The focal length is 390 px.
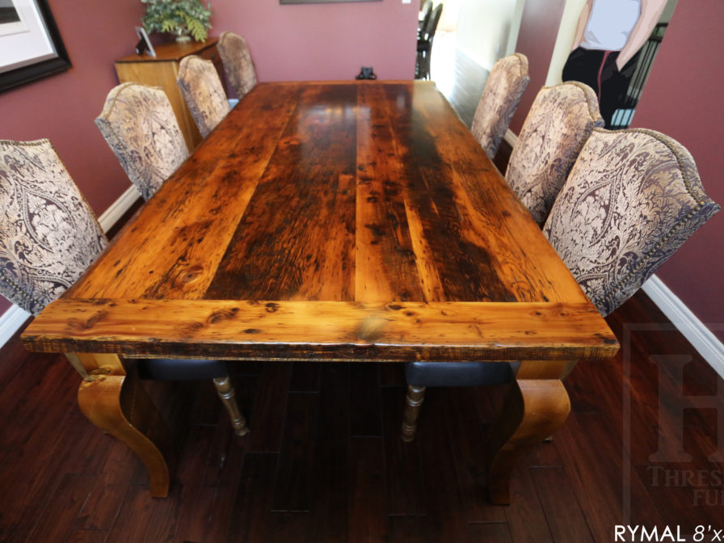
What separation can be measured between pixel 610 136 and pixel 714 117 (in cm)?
83

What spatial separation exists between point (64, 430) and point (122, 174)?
6.18ft

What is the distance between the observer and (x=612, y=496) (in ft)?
3.99

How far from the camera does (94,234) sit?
1.20 metres

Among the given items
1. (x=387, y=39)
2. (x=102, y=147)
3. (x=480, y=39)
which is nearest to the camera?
(x=102, y=147)

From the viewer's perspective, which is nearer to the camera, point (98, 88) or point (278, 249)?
point (278, 249)

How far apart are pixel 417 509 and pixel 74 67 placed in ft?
9.30

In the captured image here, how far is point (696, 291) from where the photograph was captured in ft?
5.66

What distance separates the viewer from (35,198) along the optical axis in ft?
3.27

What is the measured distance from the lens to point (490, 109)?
1.91m

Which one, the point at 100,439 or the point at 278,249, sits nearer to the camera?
the point at 278,249

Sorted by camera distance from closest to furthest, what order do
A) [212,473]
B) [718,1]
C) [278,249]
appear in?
[278,249] < [212,473] < [718,1]

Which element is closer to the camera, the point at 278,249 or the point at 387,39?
the point at 278,249

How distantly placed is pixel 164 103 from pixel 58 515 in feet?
4.98

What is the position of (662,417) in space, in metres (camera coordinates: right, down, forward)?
(1.06, 0.52, 1.44)

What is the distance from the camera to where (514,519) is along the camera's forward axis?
3.80 feet

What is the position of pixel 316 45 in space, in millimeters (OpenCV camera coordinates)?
(-432, -2107, 3614)

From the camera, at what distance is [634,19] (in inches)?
109

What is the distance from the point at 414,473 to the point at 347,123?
4.71 feet

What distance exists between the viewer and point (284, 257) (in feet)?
3.07

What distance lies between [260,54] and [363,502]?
3794mm

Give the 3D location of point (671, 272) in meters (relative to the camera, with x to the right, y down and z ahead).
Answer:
(1.41, 0.01, 1.85)

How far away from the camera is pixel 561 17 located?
281cm
